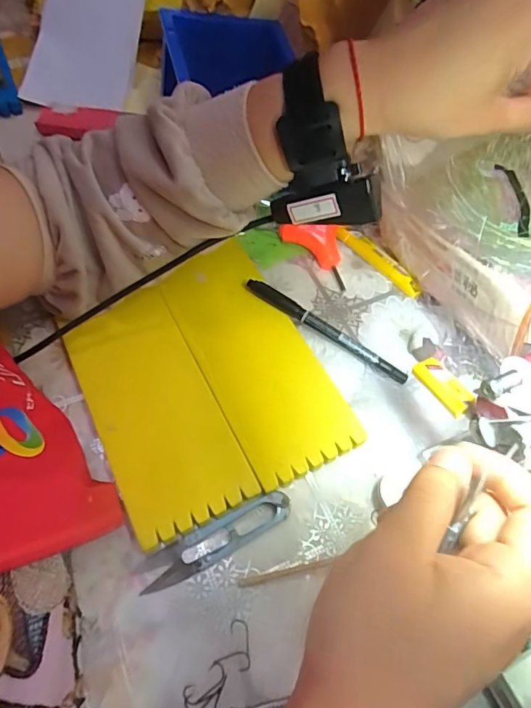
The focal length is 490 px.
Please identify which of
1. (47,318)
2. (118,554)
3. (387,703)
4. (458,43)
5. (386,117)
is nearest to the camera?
(387,703)

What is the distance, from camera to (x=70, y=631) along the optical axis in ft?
0.855

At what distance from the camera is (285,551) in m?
0.304

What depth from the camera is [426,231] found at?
34.1 centimetres

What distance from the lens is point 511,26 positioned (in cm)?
22.7

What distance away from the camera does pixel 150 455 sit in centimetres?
31.4

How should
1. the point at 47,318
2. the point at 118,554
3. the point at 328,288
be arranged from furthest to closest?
the point at 328,288 > the point at 47,318 > the point at 118,554

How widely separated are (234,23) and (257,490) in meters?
0.452

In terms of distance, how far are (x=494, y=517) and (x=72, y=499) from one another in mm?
204

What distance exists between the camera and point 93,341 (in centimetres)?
36.1

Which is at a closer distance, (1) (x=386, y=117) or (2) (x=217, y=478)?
(1) (x=386, y=117)

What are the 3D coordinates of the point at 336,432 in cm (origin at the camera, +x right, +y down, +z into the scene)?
(4.8, 5.3, 32.9)

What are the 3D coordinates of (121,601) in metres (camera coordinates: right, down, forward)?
(-0.085, 0.145, 0.286)

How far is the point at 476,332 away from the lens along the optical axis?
0.354 meters

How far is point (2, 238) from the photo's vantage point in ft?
1.064

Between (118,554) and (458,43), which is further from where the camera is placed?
(118,554)

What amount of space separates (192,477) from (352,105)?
0.238 m

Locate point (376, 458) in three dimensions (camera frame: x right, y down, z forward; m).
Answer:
(0.078, 0.073, 0.343)

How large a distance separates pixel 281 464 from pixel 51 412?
0.148 m

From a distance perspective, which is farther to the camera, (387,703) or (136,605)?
(136,605)

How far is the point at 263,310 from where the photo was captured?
38.3 cm

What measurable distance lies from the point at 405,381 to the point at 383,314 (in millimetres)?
67

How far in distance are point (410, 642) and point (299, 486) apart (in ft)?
0.550
